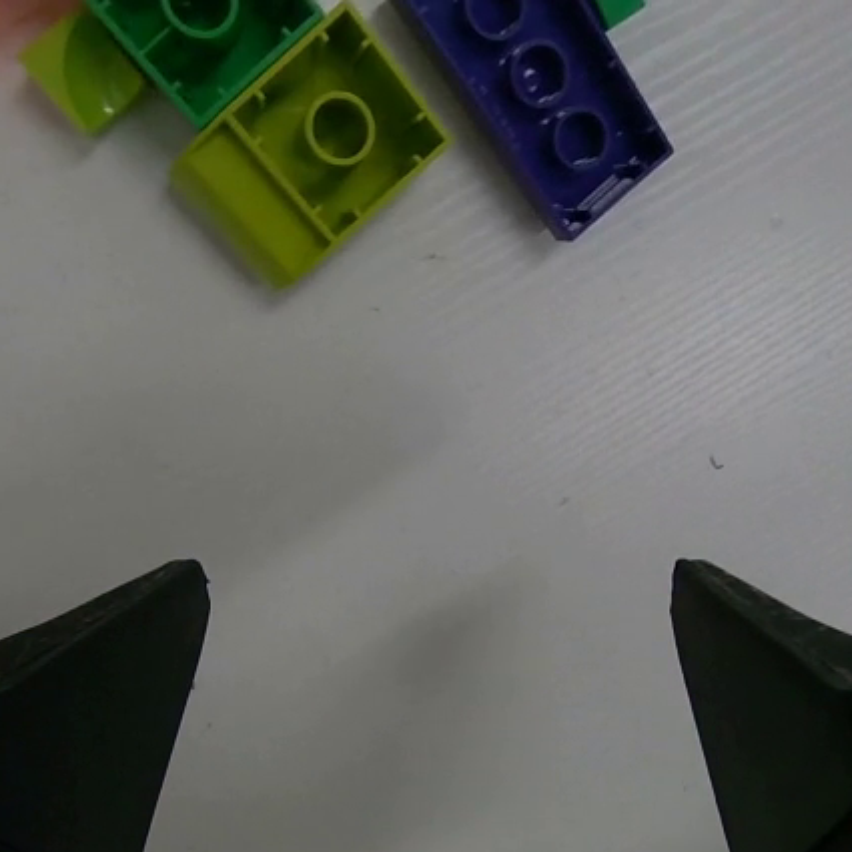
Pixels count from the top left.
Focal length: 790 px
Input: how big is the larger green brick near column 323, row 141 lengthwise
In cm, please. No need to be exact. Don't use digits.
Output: Five centimetres.
